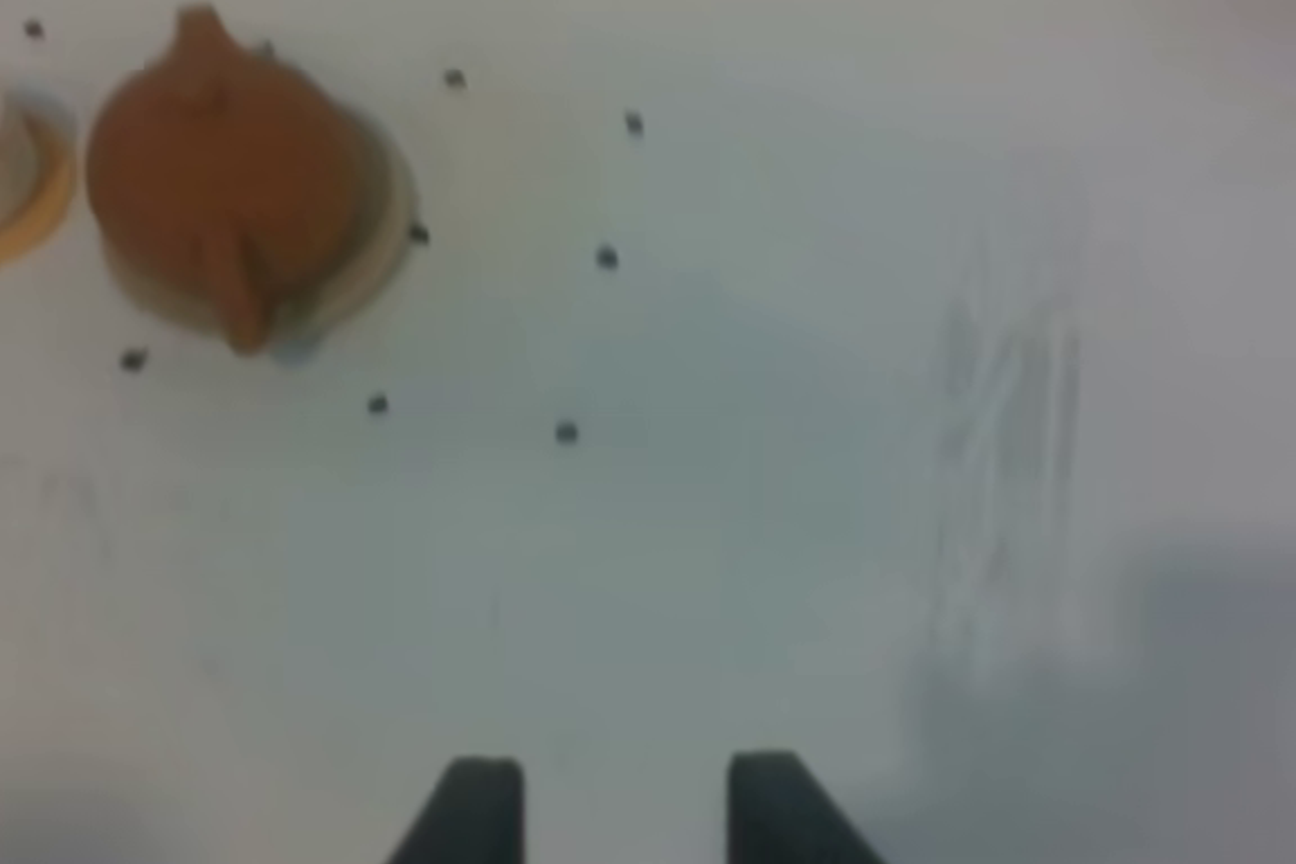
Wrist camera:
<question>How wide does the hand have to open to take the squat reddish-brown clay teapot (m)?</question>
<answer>0.088 metres.</answer>
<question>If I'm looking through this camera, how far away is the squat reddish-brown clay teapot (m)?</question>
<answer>0.448 metres.</answer>
